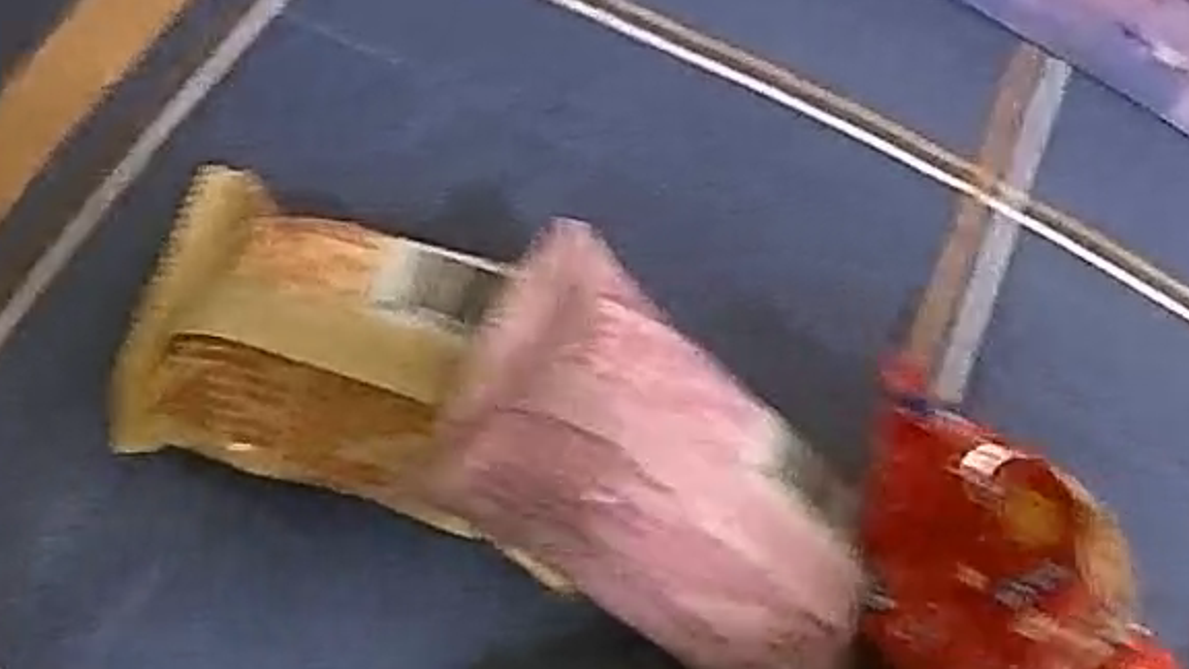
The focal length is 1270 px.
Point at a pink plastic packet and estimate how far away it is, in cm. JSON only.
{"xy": [595, 442], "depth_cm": 20.2}
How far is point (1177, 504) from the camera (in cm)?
29.7
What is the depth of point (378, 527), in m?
0.225
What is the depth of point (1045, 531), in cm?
22.0
